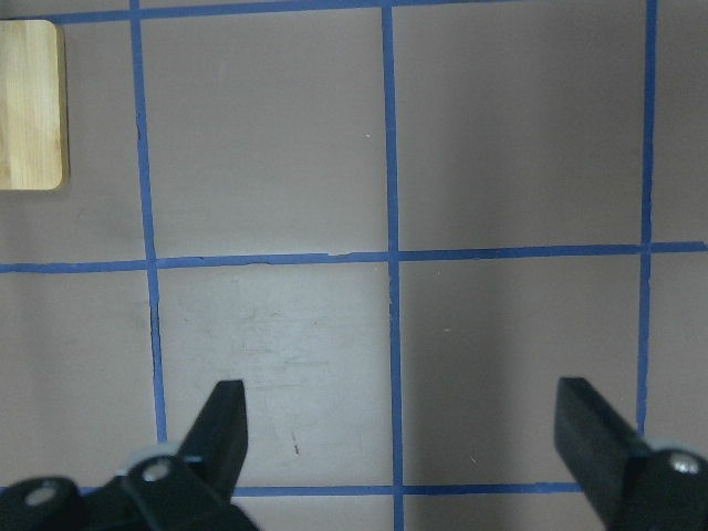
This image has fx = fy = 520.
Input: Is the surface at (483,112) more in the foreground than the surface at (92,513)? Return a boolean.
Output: False
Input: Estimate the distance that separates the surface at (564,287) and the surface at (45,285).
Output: Roughly 51.3 cm
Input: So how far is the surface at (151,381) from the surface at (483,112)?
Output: Roughly 42.2 cm
